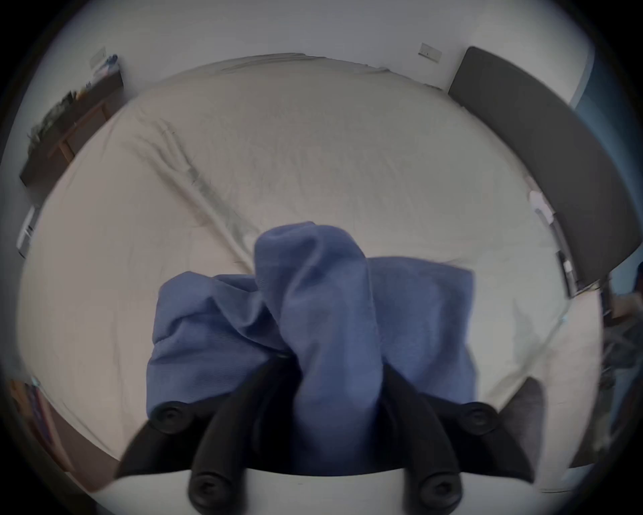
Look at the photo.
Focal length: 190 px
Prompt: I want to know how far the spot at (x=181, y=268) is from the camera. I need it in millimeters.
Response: roughly 136 mm

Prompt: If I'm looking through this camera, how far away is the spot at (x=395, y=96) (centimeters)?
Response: roughly 42.7 cm

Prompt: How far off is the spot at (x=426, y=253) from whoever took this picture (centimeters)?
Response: roughly 18.0 cm

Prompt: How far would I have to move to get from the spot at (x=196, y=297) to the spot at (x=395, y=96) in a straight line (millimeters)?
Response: roughly 698 mm

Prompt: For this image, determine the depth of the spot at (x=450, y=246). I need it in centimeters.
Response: roughly 19.1 cm

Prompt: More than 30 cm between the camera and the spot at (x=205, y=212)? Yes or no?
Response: no

